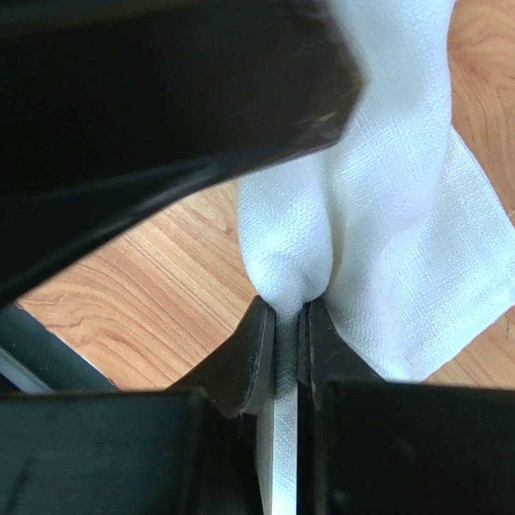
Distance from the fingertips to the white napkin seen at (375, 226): 4 cm.
